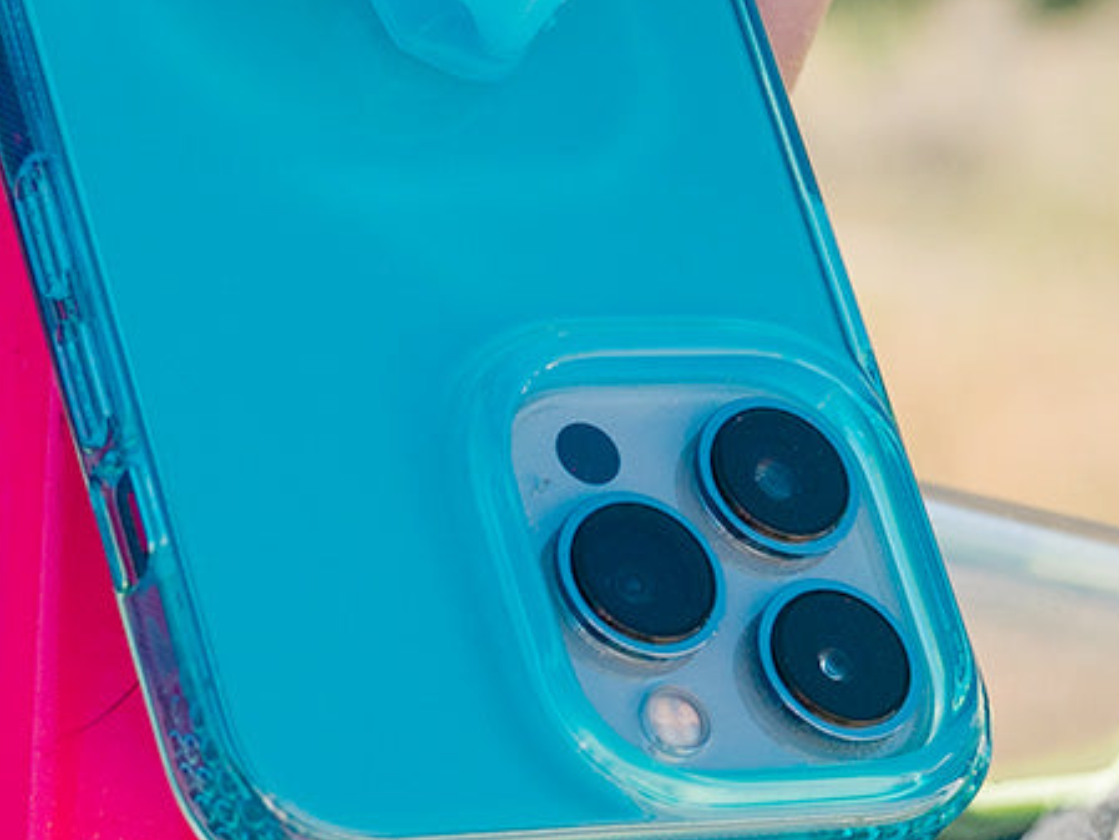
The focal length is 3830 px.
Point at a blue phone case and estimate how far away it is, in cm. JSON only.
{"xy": [395, 185], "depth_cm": 36.9}
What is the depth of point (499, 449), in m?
0.36
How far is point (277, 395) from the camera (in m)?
0.35
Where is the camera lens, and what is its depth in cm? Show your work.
Location: (838, 659)
Endpoints: (783, 601), (895, 716)
Size in pixels = √((895 - 783)² + (716 - 601)²) = 161 px
Real size ≈ 1.5 cm
Depth = focal length · real size / size in pixels = 3830 · 1.5 / 161 = 35.7 cm
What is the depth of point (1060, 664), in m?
0.45
